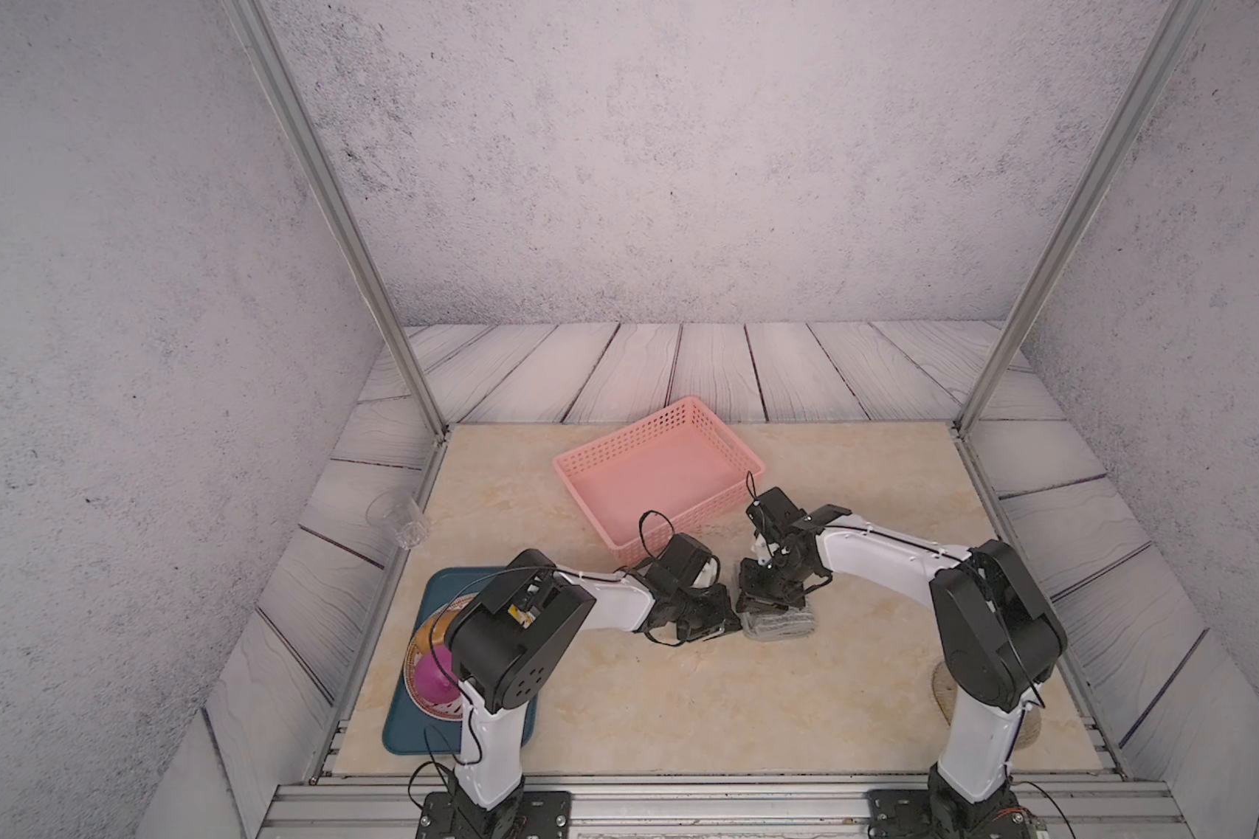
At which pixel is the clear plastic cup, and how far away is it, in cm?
(396, 513), 104.7 cm
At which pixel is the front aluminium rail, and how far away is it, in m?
(1077, 818), 0.755 m
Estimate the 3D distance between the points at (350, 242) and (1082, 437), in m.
1.26
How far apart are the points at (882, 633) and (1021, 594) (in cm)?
44.2
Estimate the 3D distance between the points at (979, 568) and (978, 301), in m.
0.70
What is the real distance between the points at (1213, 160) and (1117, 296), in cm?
19.6
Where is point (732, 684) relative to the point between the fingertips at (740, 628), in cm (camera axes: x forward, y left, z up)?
-5.2, 1.9, -7.2
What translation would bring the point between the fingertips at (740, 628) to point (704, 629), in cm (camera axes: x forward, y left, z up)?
-7.6, 6.4, 2.0
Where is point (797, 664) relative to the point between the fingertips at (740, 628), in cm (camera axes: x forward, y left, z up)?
-3.1, -8.7, -4.9
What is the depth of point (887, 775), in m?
0.81
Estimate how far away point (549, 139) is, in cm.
84.3
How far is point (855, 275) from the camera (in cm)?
100.5
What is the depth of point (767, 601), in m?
0.83
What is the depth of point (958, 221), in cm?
92.9
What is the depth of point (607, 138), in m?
0.84
